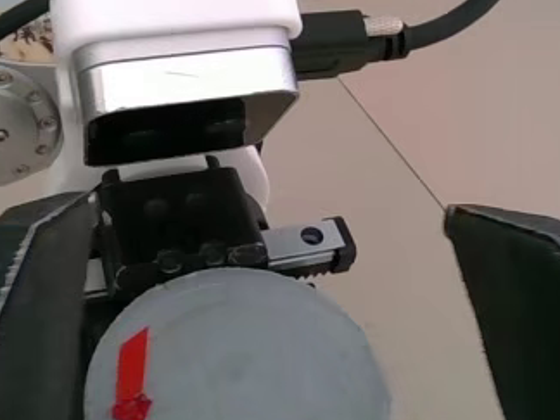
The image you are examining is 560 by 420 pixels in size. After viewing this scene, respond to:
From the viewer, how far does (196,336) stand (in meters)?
0.115

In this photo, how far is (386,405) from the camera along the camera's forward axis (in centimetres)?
10.9

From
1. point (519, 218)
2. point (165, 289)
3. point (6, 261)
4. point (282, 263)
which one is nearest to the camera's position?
point (6, 261)

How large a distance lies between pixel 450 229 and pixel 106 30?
0.066m

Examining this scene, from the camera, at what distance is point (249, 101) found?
0.414 feet

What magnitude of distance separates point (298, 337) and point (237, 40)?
5.3 centimetres

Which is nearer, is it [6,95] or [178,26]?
[178,26]

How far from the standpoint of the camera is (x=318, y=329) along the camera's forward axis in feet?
0.388

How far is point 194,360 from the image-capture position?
11.2cm

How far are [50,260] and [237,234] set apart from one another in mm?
81

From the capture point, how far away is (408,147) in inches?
20.23

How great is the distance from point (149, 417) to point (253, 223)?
67 mm

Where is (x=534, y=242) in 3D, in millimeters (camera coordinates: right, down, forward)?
(30, 4, 85)

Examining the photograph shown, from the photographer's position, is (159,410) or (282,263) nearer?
(159,410)

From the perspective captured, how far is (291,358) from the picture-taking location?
0.114m

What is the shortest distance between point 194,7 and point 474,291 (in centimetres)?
6.5

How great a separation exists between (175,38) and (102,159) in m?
0.043

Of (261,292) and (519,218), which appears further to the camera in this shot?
(261,292)

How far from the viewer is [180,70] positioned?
119mm

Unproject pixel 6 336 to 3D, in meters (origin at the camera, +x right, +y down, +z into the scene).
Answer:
(-0.026, 0.012, 0.066)

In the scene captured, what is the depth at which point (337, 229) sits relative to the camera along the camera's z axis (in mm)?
181

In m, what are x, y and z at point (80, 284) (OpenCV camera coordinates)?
(-0.029, 0.011, 0.100)

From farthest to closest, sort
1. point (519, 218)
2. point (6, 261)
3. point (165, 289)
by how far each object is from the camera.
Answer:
point (165, 289)
point (519, 218)
point (6, 261)
